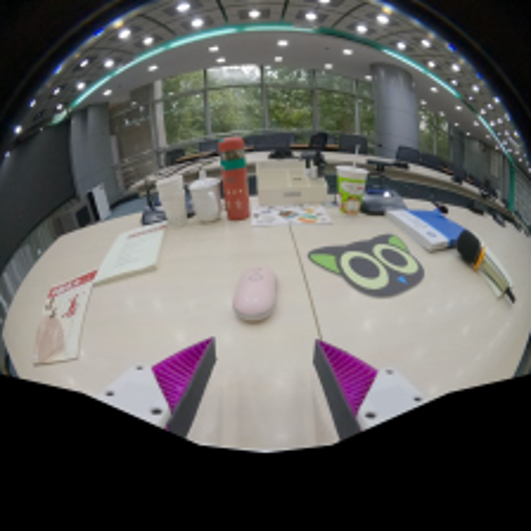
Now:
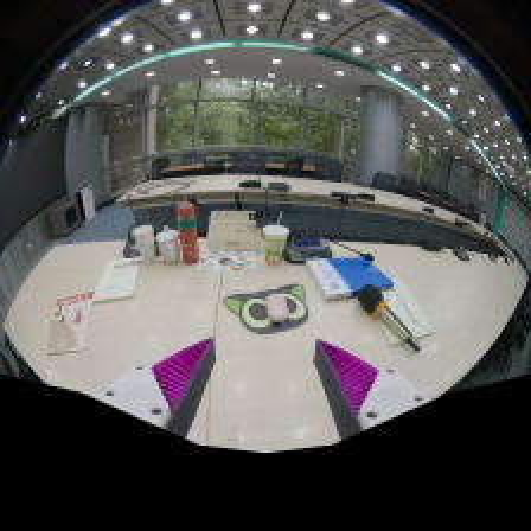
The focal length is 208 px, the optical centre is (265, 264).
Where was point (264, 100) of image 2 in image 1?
[274, 84]
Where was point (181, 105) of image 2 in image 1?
[188, 97]
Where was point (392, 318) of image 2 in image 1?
[493, 267]
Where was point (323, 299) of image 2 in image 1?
[426, 251]
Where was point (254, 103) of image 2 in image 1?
[264, 87]
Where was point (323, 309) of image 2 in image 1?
[432, 261]
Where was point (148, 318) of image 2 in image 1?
[183, 295]
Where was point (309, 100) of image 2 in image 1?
[318, 83]
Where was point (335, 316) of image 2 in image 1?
[446, 268]
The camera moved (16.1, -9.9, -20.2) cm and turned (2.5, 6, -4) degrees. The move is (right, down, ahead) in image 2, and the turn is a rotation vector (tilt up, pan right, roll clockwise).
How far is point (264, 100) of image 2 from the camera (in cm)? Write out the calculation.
In image 1: (274, 84)
Lens distortion: too large to triangulate
Depth: about 398.9 cm
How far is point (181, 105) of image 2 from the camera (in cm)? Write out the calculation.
In image 1: (188, 97)
Lens distortion: too large to triangulate
Depth: about 366.7 cm
